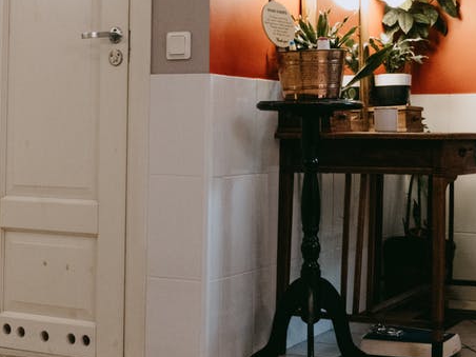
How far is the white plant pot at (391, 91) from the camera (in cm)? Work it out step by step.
Endpoints: (371, 90), (410, 90)
Real size ≈ 15.9 cm
Size in the image = 410 - 371 = 39 px
Focal length ≈ 910 px
Depth = focal length × real size / size in the image = 910 × 15.9 / 39 = 371.0 cm
